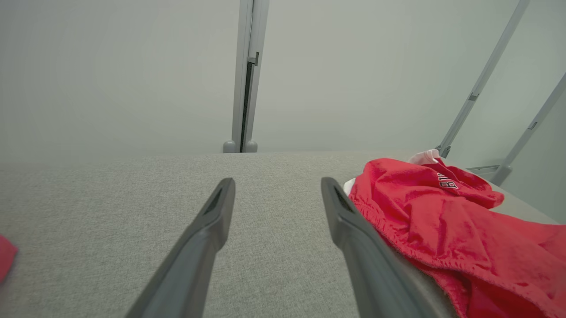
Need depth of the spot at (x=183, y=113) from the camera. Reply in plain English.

The camera sees the spot at (x=183, y=113) at a depth of 0.59 m.

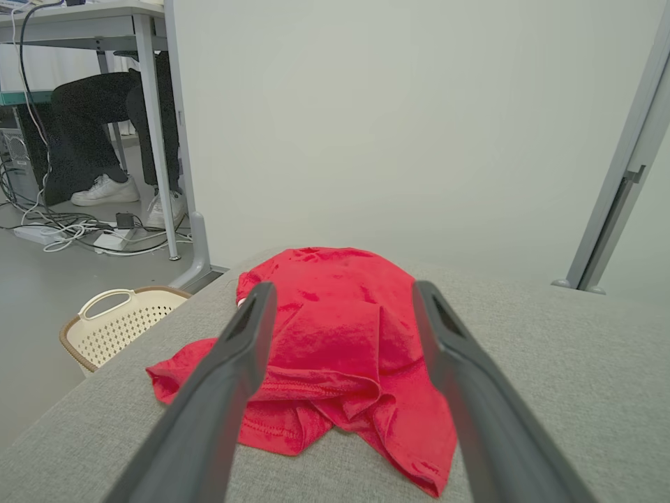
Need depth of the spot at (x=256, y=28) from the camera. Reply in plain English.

The camera sees the spot at (x=256, y=28) at a depth of 0.75 m.

